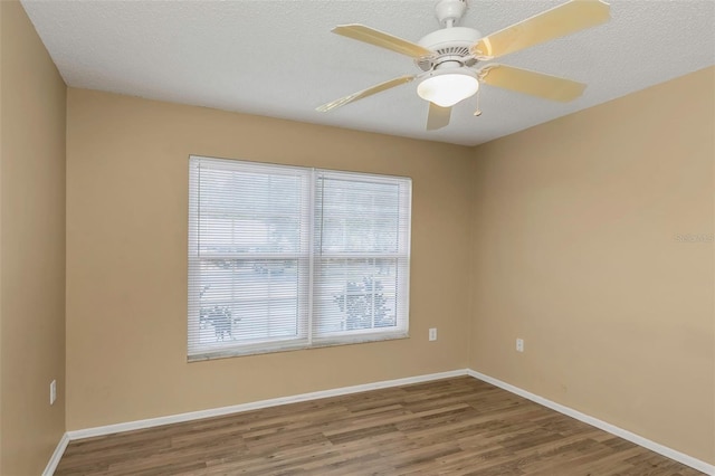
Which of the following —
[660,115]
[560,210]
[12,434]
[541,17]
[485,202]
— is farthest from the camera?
[485,202]

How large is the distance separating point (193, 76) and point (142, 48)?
0.37m

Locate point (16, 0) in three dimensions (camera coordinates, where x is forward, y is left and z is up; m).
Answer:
(1.68, 1.45, 1.01)

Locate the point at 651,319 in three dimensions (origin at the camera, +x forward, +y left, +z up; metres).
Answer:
(2.62, -1.96, -0.54)

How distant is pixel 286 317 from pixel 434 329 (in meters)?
1.53

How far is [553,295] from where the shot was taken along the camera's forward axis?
3.31 meters

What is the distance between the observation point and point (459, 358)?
13.5 feet

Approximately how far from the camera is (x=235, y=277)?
10.3 feet

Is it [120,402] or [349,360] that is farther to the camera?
[349,360]

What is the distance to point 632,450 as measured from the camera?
2.60 metres

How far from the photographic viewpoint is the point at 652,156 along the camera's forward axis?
263 cm

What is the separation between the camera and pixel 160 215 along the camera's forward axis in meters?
2.92

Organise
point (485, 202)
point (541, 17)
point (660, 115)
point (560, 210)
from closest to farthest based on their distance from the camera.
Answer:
point (541, 17) → point (660, 115) → point (560, 210) → point (485, 202)

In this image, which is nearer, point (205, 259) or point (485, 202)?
point (205, 259)

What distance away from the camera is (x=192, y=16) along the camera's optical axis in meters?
1.83

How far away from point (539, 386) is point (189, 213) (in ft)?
10.6

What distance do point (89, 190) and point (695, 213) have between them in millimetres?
3926

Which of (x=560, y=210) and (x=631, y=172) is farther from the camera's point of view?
(x=560, y=210)

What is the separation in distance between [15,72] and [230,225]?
1.62m

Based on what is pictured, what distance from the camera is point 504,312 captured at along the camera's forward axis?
3773mm

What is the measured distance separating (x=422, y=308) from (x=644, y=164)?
85.2 inches

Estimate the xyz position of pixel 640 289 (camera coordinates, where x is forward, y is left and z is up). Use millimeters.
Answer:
(2689, -1929, -354)

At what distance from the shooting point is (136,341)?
2850 millimetres
